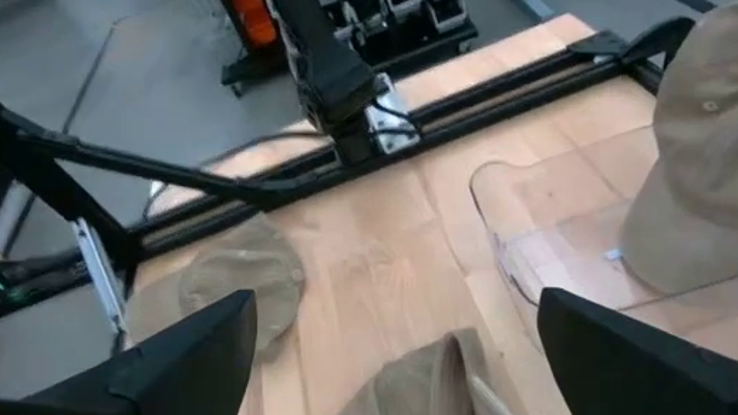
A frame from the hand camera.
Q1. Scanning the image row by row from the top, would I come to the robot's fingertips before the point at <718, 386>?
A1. Yes.

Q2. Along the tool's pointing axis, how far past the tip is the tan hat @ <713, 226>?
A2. 23.6 centimetres ahead.

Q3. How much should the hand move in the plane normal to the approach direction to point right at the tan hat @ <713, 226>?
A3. Move the gripper 27.2 centimetres right and 6.7 centimetres down.

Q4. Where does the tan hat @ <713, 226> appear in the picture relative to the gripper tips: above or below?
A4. The tan hat @ <713, 226> appears above the gripper tips in the picture.

